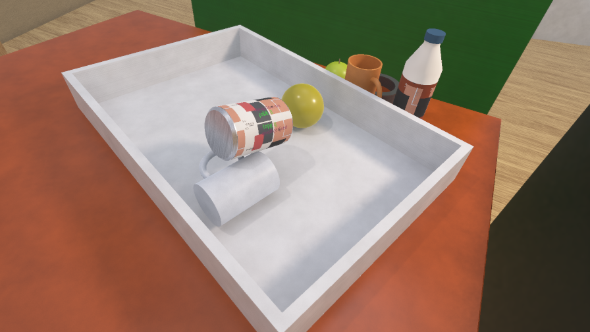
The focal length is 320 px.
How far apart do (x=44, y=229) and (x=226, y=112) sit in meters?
0.296

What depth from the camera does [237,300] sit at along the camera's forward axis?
351 millimetres

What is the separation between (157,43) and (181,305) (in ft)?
2.408

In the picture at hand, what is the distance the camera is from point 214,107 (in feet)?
1.368

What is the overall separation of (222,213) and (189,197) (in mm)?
97

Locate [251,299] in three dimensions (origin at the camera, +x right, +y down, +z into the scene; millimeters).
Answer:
(-42, 127, 303)

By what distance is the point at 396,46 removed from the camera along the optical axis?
3.118 feet

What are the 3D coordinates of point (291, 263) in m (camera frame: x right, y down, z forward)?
(-0.005, 0.126, 0.410)

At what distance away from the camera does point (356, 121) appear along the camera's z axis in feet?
2.064

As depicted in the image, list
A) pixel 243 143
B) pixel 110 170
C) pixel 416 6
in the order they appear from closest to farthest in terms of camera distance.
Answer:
pixel 243 143
pixel 110 170
pixel 416 6

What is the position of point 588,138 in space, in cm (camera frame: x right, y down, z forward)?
(51.6, -4.8, 55.8)

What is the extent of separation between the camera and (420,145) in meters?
0.545

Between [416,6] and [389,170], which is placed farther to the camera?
[416,6]

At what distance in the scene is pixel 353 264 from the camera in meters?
0.338

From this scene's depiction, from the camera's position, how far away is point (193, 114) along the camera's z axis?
24.81 inches

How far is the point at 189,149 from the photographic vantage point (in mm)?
555

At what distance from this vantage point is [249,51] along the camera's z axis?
0.786 m

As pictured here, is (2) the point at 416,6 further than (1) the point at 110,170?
Yes

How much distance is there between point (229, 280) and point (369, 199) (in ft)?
0.833

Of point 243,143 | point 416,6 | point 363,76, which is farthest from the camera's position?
point 416,6

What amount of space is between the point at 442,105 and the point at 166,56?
619 millimetres

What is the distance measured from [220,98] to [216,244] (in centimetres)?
41.0

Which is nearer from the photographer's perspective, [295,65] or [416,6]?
[295,65]
